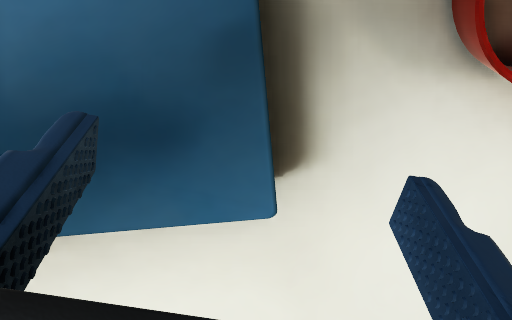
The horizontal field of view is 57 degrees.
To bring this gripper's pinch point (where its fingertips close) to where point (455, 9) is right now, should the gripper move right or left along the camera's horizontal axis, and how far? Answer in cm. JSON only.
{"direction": "right", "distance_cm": 8.6}

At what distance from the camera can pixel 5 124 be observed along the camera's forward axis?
19.3cm

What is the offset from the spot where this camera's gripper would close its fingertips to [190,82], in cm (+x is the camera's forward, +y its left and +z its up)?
(3.3, 2.5, 3.5)

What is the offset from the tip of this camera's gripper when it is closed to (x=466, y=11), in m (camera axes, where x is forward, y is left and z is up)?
(0.039, -0.086, 0.064)

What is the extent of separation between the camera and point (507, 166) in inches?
9.64

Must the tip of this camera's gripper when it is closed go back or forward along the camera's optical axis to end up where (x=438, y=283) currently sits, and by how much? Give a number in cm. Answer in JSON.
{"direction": "back", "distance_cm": 2.9}

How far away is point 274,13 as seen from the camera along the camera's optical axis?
8.15 inches

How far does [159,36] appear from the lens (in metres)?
0.18

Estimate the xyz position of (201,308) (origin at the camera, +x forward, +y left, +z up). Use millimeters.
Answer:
(289, 33, -91)

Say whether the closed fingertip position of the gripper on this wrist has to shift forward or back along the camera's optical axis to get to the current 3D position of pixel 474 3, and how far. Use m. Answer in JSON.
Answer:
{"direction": "forward", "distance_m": 0.030}

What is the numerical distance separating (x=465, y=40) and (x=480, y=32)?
20 mm

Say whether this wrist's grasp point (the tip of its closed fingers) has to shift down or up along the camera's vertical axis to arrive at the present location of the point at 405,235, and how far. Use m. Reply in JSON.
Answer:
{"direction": "down", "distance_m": 0.020}

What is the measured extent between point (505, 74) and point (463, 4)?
0.03 metres

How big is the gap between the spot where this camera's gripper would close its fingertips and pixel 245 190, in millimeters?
58

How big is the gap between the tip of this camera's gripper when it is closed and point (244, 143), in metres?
0.05

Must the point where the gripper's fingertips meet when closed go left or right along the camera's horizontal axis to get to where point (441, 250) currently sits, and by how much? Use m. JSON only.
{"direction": "right", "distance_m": 0.050}

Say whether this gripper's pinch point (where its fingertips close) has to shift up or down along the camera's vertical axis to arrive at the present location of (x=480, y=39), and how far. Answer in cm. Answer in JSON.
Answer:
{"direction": "up", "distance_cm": 5.2}

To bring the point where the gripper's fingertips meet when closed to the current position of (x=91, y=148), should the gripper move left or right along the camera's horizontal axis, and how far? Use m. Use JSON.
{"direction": "left", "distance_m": 0.048}

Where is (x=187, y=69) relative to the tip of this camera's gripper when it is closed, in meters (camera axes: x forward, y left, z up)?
(0.031, 0.026, 0.039)
